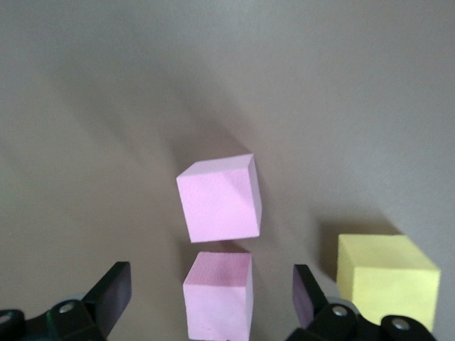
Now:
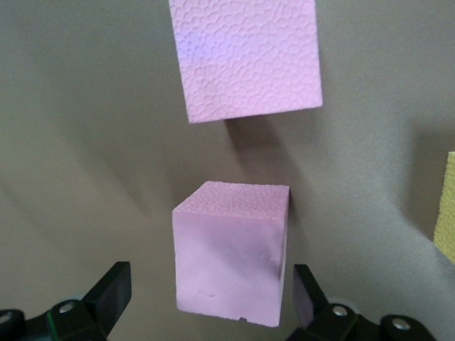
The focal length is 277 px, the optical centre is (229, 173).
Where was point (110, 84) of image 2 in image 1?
[132, 192]
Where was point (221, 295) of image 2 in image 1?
[214, 328]
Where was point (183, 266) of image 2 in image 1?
[191, 313]
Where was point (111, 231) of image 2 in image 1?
[134, 284]
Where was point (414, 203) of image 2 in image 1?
[324, 262]
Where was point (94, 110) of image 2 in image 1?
[121, 207]
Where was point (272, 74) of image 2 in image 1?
[234, 221]
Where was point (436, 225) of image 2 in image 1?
[336, 274]
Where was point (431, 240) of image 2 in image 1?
[335, 282]
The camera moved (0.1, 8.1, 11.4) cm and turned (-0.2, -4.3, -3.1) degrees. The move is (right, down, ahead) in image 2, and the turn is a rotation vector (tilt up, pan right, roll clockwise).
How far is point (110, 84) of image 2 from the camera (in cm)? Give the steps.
In image 1: (132, 192)
Lens distortion: small
Corrected for the turn = (132, 192) rotated by (0.2, 4.3, 3.1) degrees = (154, 186)
Parallax in y = 186 − 84 = 102 px
Pixels from centre = 186 − 173 = 13 px
Depth = (focal length × move down − pixels from centre × move ahead) ÷ parallax = (277 × 8.1 − 13 × 11.4) ÷ 102 = (2243.7 − 148.2) ÷ 102 = 2095.5 ÷ 102 = 20.5 cm
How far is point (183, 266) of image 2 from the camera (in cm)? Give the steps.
In image 1: (191, 313)
Lens distortion: small
Corrected for the turn = (191, 313) rotated by (0.2, 4.3, 3.1) degrees = (205, 309)
Parallax in y = 309 − 266 = 43 px
Pixels from centre = 309 − 173 = 136 px
Depth = (focal length × move down − pixels from centre × move ahead) ÷ parallax = (277 × 8.1 − 136 × 11.4) ÷ 43 = (2243.7 − 1550.4) ÷ 43 = 693.3 ÷ 43 = 16.1 cm
